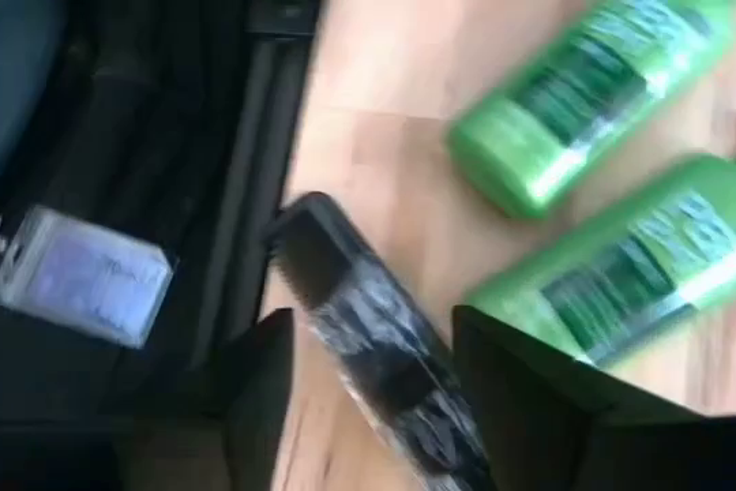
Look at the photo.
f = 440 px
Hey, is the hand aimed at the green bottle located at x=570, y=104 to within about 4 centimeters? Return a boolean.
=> false
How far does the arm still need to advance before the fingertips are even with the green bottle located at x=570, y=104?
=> Roughly 32 millimeters ahead of the tips.
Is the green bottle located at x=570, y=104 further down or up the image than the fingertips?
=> The green bottle located at x=570, y=104 is further up in the image.
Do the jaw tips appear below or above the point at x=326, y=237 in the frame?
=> In the frame, the jaw tips are below the point at x=326, y=237.
